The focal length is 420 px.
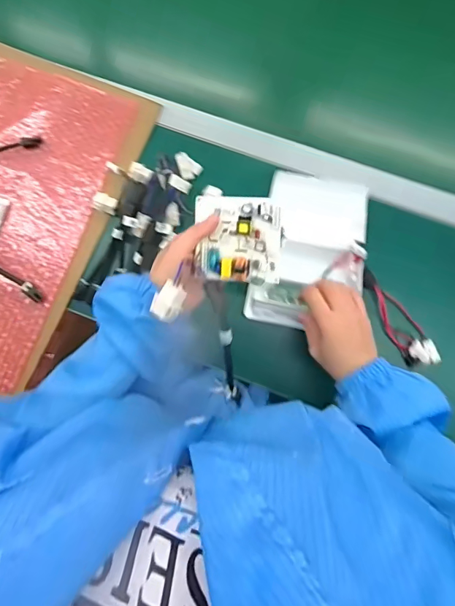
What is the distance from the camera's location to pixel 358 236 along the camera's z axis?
55.7cm

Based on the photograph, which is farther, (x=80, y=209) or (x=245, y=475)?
(x=80, y=209)

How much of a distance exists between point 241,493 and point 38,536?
10.9 cm

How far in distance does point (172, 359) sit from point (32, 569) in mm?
212

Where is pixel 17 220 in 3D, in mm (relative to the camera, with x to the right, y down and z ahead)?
(-299, -122, 595)

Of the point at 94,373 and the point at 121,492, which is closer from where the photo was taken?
the point at 121,492

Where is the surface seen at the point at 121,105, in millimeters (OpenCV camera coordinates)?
(-158, -297, 592)

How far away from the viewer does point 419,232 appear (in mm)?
752

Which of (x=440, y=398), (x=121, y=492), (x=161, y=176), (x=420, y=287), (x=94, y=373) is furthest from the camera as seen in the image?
(x=420, y=287)

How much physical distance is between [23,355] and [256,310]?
319mm

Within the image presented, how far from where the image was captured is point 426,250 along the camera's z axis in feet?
2.44

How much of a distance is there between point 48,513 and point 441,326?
659 mm

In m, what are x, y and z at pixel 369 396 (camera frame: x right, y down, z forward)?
(0.142, 0.089, 0.435)

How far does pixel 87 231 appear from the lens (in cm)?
59.3

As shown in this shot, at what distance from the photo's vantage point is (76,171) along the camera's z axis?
0.60 metres

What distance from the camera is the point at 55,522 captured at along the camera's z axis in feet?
0.80

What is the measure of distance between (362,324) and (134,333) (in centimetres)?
24.6

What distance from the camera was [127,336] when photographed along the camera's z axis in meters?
0.39

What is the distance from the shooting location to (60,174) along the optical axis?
598 millimetres

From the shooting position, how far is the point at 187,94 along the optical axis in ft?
4.44

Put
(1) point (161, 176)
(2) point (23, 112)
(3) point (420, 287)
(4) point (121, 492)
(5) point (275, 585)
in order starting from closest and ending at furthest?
(5) point (275, 585) < (4) point (121, 492) < (1) point (161, 176) < (2) point (23, 112) < (3) point (420, 287)

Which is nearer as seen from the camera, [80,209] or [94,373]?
[94,373]

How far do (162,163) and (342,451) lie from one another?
41.2 centimetres
